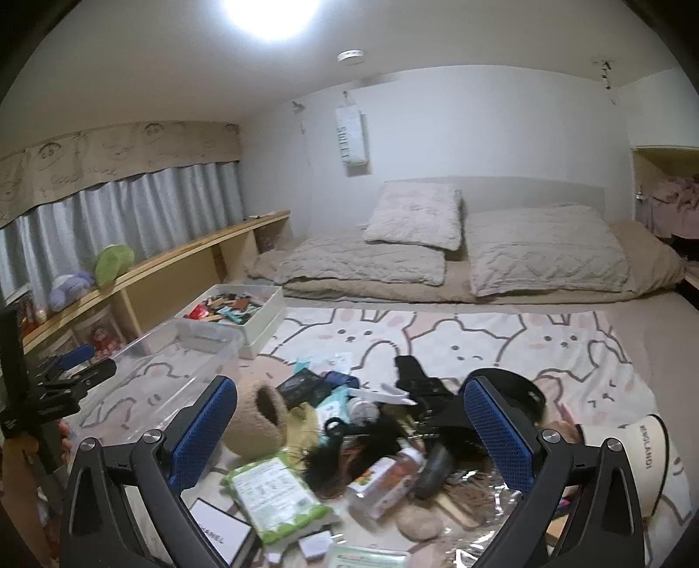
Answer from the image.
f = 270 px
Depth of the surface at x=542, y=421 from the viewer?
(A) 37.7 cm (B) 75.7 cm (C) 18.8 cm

(A) 37.7 cm

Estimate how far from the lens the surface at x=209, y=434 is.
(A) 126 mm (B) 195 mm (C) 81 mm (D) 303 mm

(C) 81 mm

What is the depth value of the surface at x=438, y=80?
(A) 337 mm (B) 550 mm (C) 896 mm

(C) 896 mm

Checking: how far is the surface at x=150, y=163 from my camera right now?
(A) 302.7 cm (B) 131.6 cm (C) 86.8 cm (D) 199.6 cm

(C) 86.8 cm

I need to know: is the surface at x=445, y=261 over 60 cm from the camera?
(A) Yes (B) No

(A) Yes

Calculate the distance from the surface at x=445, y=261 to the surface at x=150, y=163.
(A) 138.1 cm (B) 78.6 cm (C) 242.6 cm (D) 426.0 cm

(A) 138.1 cm

